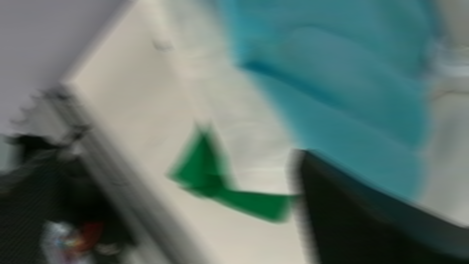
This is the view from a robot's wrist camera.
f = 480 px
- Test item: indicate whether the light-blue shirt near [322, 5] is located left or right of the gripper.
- The lateral correction needed for the light-blue shirt near [322, 5] is to the right.
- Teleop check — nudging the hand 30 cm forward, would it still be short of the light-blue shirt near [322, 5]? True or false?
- False
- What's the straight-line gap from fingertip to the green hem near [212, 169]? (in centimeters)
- The separation between the fingertips and the green hem near [212, 169] measures 38 cm.
